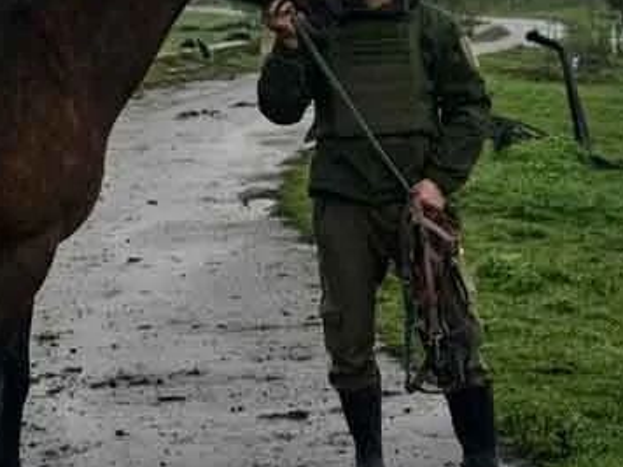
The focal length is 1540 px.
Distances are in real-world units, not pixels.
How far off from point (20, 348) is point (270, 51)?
159 centimetres

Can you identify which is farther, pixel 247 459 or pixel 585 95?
pixel 585 95

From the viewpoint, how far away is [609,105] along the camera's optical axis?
29734mm

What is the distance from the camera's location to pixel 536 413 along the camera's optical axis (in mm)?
7454

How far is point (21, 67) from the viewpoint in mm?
5802

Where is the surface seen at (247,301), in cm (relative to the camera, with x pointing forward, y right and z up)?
(1068, -44, -47)

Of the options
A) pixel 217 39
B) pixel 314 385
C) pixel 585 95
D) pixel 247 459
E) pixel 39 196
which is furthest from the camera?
pixel 217 39

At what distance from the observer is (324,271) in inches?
253

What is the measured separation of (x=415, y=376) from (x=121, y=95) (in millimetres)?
1726

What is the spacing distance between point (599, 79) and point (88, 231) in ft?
84.9

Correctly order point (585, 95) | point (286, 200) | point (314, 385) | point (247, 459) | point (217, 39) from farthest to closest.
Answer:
point (217, 39) > point (585, 95) > point (286, 200) > point (314, 385) > point (247, 459)

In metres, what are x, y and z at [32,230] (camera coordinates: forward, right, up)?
(5.73, -1.04, 0.01)

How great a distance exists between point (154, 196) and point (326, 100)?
407 inches

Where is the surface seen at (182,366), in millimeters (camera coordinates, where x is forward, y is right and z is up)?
(8737, -728, -750)

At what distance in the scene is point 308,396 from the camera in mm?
8011

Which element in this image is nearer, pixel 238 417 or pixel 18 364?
pixel 18 364

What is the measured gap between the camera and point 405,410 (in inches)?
306

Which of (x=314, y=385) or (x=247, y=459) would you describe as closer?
(x=247, y=459)

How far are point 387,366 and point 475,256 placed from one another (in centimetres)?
407

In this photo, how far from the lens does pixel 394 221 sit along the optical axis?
6.36 meters

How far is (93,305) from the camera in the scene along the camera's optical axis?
1067 cm

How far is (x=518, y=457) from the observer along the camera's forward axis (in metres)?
6.93

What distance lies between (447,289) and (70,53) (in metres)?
1.81
